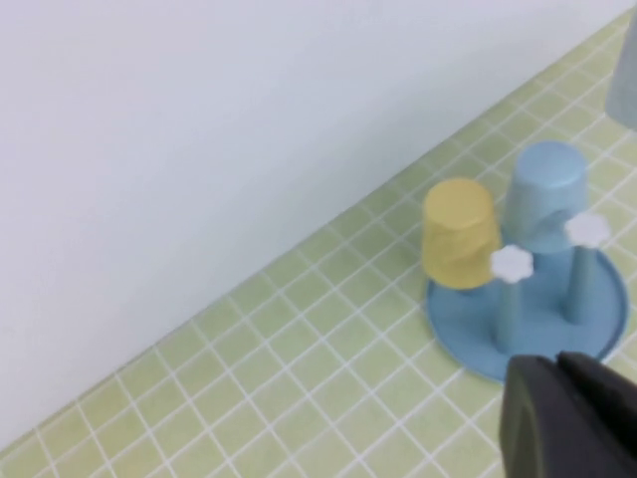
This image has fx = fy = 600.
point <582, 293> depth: 0.506 meters
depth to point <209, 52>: 0.446 meters
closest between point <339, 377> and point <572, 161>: Point <572, 161>
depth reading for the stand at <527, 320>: 0.549 meters
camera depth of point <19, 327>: 0.506 meters
